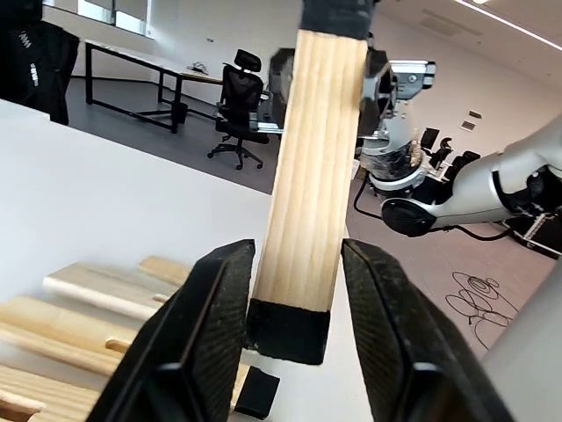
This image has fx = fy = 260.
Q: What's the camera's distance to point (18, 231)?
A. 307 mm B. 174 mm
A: A
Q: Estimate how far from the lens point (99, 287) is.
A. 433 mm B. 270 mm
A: B
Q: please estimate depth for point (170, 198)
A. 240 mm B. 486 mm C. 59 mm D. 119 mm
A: B
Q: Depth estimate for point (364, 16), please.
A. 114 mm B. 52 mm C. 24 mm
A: A
